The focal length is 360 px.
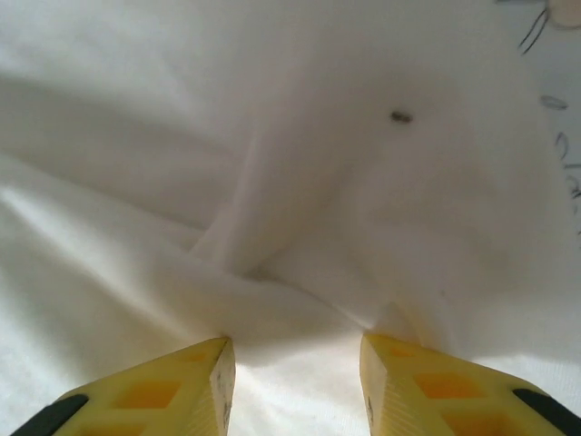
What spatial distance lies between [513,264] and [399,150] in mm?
39

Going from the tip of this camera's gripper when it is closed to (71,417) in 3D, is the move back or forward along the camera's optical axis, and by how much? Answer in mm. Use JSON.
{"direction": "back", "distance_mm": 36}

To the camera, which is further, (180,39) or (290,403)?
(290,403)

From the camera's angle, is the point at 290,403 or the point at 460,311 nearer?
the point at 460,311

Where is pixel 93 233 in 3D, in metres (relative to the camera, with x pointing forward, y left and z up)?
(0.101, 0.057, -0.005)

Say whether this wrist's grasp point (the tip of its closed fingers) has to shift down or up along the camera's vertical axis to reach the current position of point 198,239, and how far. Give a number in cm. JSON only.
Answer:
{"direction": "up", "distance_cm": 3.0}

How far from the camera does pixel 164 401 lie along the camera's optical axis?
0.072m

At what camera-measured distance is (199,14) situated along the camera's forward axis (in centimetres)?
7.7

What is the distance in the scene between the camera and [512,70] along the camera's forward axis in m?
0.070

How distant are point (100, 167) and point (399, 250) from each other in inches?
3.22

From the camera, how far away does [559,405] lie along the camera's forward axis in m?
0.058

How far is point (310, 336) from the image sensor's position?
0.096 metres

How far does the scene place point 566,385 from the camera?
0.094 metres

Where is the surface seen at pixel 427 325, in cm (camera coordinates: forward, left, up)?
(9.2, -3.5, -2.8)

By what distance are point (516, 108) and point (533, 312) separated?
0.051 m

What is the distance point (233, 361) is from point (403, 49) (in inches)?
3.34

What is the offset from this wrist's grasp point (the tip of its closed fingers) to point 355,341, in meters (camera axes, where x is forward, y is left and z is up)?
(0.003, -0.016, 0.002)

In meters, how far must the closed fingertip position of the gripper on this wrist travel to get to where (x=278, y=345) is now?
0.007

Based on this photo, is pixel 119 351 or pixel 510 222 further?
pixel 119 351

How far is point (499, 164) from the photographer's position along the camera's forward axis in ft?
0.253

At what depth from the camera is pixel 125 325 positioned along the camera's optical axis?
0.112 m

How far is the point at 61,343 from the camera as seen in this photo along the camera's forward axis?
11.9cm

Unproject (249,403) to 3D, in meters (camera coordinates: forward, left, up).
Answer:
(0.117, 0.015, -0.062)

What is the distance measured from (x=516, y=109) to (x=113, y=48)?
3.58 inches
